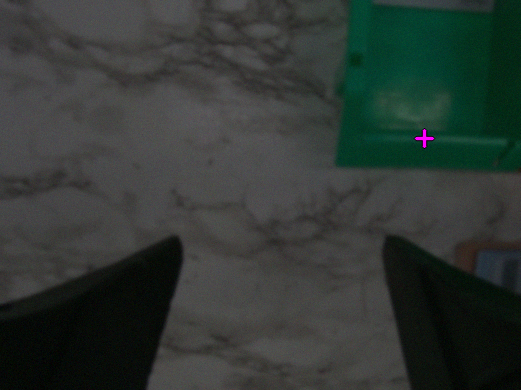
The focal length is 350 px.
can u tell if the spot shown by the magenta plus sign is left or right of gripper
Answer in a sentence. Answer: For the spot shown by the magenta plus sign, it's right.
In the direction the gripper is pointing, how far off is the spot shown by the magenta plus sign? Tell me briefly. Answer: Roughly 8.2 cm ahead of the tips.
